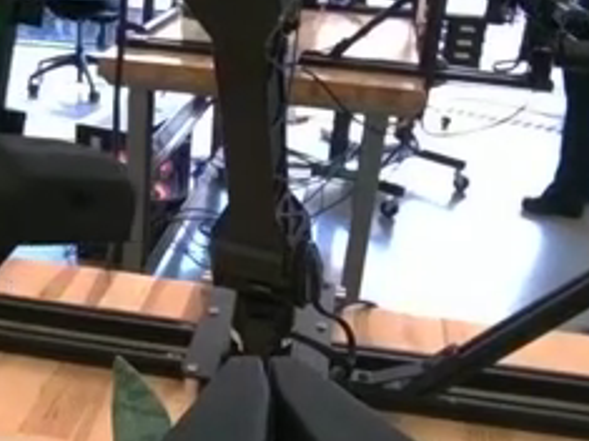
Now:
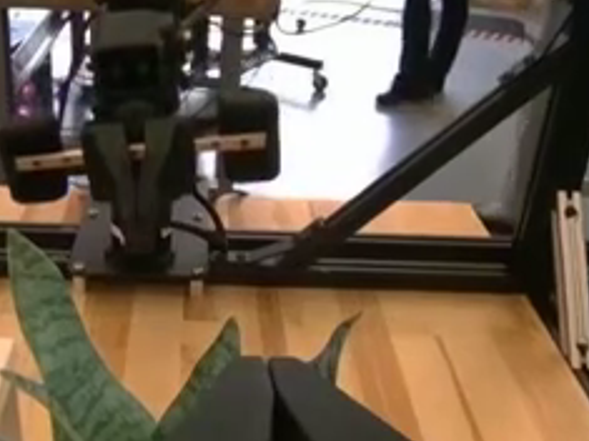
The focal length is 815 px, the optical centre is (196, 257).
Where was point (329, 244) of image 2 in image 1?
[462, 373]
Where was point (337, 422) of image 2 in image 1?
on the gripper
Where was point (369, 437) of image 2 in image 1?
on the gripper
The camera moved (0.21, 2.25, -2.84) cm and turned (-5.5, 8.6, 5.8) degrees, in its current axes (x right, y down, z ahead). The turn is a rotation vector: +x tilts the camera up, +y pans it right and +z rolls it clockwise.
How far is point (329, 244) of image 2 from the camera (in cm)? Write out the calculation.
In image 1: (462, 373)
Lens distortion: small
With the camera's turn undone = (462, 373) rotated by (5.5, -8.6, -5.8) degrees = (337, 271)
Disparity in y = 271 - 244 = 27 px
Pixels from centre = 271 - 257 = 14 px
Depth = (focal length × move down - pixels from centre × move ahead) / disparity = (815 × 2.25 - 14 × (-2.84)) / 27 = (1833.75 - (-39.76)) / 27 = 1873.51 / 27 = 69.4 cm
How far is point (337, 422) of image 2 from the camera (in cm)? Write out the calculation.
In image 1: it moves with the camera, so can't triangulate
Depth ≈ 8.4 cm
